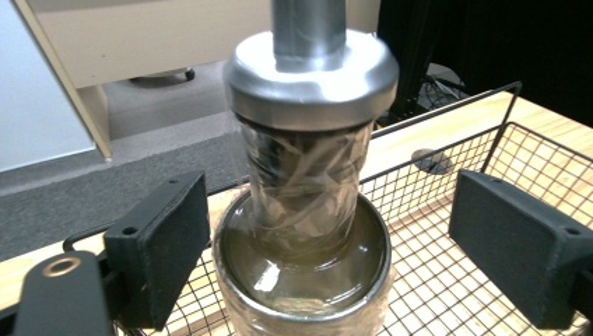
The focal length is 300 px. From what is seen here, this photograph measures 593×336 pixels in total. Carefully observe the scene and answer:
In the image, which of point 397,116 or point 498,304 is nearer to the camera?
point 498,304

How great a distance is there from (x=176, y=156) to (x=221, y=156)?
19.9 cm

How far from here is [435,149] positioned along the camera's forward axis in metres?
0.386

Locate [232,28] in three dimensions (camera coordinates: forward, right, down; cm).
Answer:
(124.1, -26.3, -57.2)

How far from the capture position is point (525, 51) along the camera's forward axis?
1.073 meters

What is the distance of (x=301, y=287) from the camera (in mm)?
81

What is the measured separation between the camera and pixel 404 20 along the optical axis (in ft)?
4.119

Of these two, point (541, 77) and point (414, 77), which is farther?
point (414, 77)

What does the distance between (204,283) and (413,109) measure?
4.823ft

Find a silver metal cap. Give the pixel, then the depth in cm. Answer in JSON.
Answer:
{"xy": [312, 84], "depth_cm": 5.2}

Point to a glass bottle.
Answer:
(308, 210)

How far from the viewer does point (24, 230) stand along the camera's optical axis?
105.2cm

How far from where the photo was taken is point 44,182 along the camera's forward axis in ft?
3.985

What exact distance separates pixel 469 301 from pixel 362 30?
1.520 meters

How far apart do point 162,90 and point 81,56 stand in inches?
27.97

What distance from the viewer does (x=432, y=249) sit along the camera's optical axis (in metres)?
0.275

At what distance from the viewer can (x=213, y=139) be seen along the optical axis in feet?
4.724

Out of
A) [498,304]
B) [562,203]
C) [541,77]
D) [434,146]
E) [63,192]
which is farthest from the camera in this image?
[63,192]

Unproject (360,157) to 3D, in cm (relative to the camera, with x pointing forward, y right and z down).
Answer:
(6.7, 1.4, -0.2)
